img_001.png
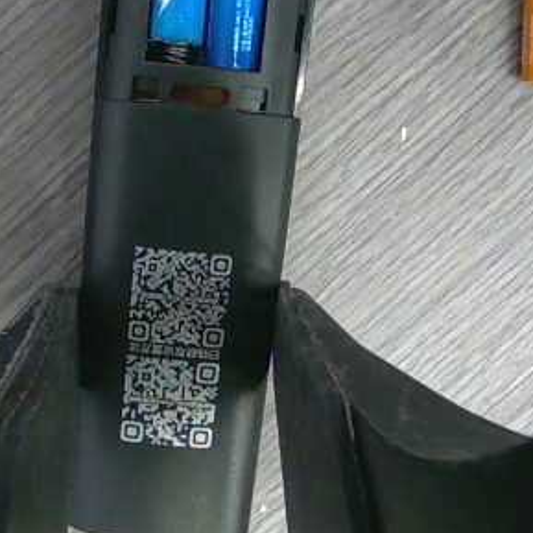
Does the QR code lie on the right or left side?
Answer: left
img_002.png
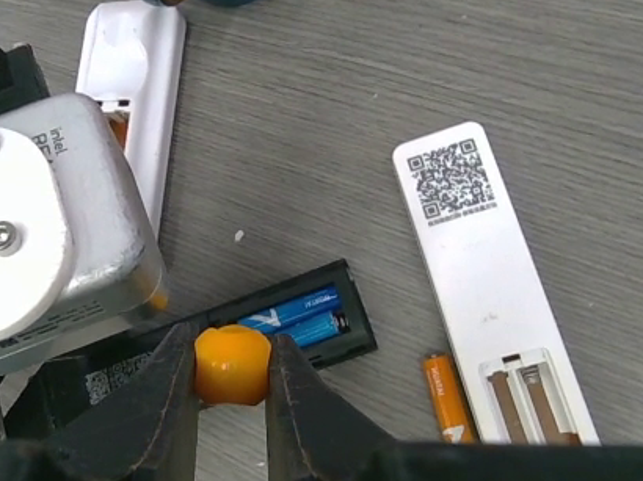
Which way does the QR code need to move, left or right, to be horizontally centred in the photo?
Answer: left
